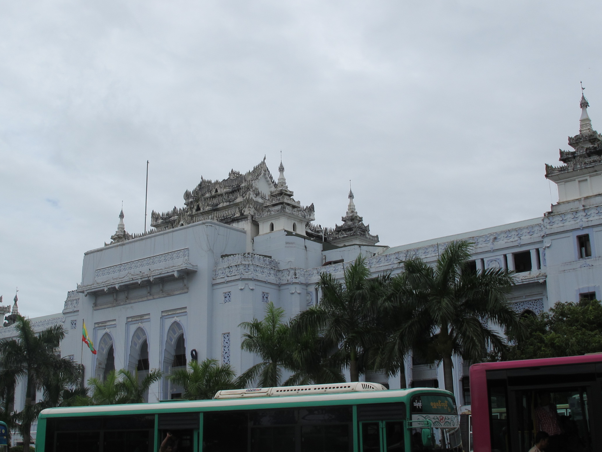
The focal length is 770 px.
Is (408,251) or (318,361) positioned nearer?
(318,361)

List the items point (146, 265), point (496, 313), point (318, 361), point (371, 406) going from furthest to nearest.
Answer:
point (146, 265) > point (318, 361) > point (496, 313) > point (371, 406)

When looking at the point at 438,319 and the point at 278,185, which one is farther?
the point at 278,185

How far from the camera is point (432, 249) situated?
40297 millimetres

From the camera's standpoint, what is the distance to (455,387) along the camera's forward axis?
3817cm

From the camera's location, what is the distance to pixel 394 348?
26674 millimetres

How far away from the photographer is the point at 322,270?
45.3 metres

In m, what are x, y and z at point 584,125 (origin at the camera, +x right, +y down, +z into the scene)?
(14.03, -4.99, 38.72)

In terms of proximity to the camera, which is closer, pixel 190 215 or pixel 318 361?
pixel 318 361

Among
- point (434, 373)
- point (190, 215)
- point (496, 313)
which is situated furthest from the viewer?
point (190, 215)

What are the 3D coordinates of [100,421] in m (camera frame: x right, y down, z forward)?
(-4.62, 4.51, 17.70)

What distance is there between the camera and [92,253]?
175 feet

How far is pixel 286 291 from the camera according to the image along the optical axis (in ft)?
152

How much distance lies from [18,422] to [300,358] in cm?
2987

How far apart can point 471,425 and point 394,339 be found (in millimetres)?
11232

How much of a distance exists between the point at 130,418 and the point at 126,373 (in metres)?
23.6

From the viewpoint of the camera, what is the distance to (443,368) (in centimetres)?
3024

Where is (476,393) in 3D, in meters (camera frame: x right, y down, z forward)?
(3.06, 2.91, 13.71)

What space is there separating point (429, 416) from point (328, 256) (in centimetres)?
3668

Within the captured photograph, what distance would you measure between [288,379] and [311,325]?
260cm

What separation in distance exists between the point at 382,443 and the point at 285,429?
2085 mm

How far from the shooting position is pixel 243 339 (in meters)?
43.9

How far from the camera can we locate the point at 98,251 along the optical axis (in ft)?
174
